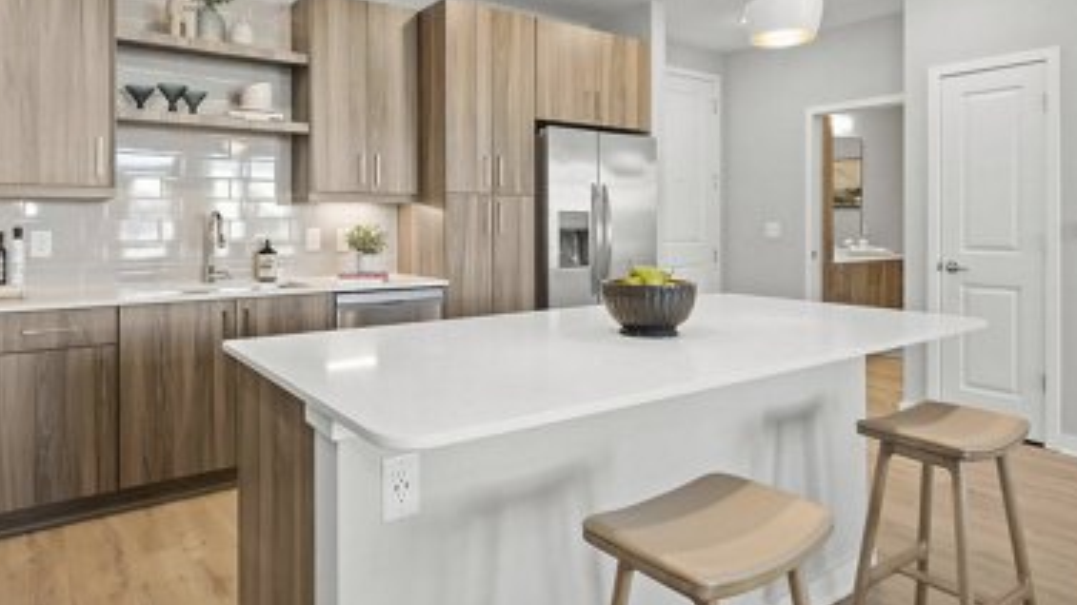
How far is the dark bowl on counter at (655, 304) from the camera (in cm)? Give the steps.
Endpoints: (602, 301), (696, 302)
Physical size ≈ 25.1 cm
Size in the image = √((696 − 602)² + (302 − 301)²) = 94 px
Focal length ≈ 720 px
Distance from the camera = focal length × physical size ÷ size in the image = 720 × 25.1 ÷ 94 = 192.3 cm
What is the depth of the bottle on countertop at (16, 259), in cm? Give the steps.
Endpoints: (16, 225), (16, 286)
Physical size ≈ 26.6 cm
Size in the image = 286 − 225 = 61 px
Distance from the camera = focal length × physical size ÷ size in the image = 720 × 26.6 ÷ 61 = 314.0 cm
